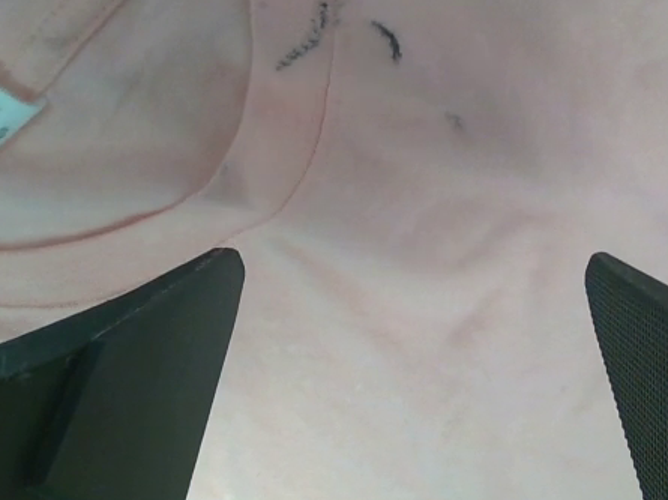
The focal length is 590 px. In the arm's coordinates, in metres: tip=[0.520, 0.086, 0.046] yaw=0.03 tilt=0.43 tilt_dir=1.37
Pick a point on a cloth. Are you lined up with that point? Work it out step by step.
Cloth: pixel (424, 66)
Spot straight below the gripper: (399, 203)
Error right in the image: about 0.007 m
Error up in the image: about 0.042 m
Image right, in the arm's axes = (cos(yaw), sin(yaw)) = (cos(0.03), sin(0.03)) = (1.000, 0.030)
Image up, in the arm's axes = (-sin(yaw), cos(yaw)) = (-0.030, 1.000)
Move = error right * image right + error up * image up = 0.007 * (1.000, 0.030) + 0.042 * (-0.030, 1.000) = (0.006, 0.042) m
New position = tip + move = (0.520, 0.086) + (0.006, 0.042) = (0.526, 0.128) m
Length of the move = sqrt(0.006^2 + 0.042^2) = 0.042 m
Lined up (within 0.02 m)? 0.042 >= 0.02, so no
